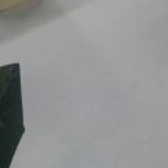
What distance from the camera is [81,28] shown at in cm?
27.9

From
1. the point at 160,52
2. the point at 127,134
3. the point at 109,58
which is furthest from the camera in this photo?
the point at 160,52

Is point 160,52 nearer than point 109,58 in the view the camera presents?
No

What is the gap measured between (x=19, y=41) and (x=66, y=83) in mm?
51

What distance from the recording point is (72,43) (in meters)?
0.263

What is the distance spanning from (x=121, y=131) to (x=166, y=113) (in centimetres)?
5.1

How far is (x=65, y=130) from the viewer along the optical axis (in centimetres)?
21.2

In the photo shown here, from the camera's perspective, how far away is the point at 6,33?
24.1 cm

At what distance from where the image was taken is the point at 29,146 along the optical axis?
7.68 inches

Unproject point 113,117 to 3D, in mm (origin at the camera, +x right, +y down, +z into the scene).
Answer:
(23, 26, 234)

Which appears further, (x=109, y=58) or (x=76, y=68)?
(x=109, y=58)

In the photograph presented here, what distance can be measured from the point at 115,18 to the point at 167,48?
0.205 feet

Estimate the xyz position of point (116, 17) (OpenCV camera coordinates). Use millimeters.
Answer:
(33, -69, 308)

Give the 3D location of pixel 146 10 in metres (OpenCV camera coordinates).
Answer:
(0.070, -0.083, 0.336)

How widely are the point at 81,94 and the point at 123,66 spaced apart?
56 mm

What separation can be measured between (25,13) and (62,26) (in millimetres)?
35

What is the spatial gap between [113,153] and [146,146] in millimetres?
30

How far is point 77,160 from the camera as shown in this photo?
0.202 m

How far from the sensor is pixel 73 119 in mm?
220

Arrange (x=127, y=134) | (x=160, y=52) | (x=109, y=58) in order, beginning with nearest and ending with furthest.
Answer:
(x=127, y=134) → (x=109, y=58) → (x=160, y=52)

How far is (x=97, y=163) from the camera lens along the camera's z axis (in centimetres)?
20.7

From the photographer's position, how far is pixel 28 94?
0.712 feet
